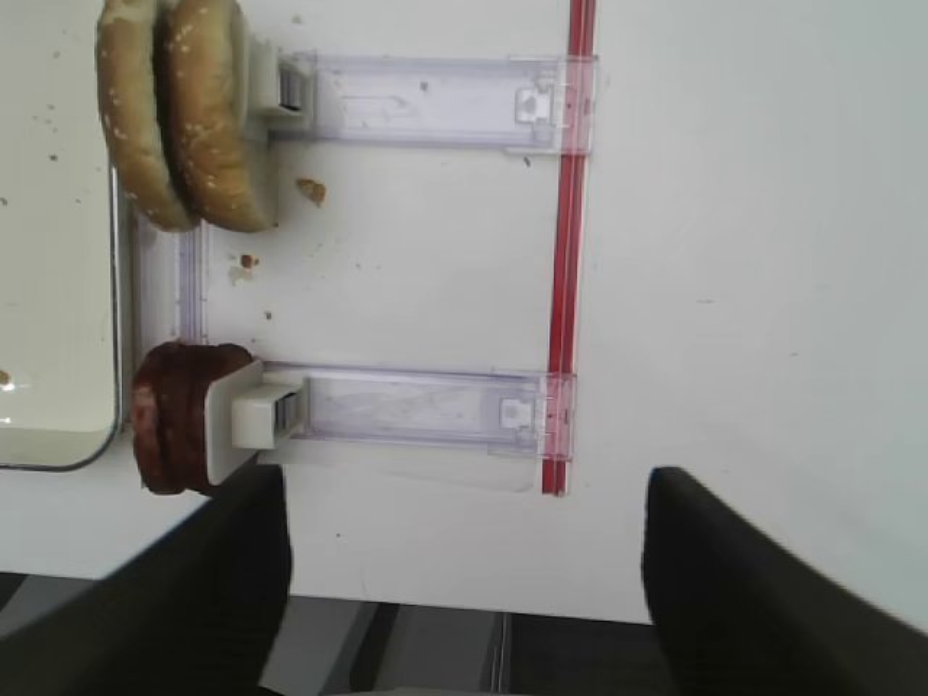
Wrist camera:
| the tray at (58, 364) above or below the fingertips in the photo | Above |
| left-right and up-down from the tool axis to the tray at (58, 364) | Left 18.3 centimeters; down 6.0 centimeters |
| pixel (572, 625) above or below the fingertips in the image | Below |
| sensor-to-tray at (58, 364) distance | 32.1 centimeters |
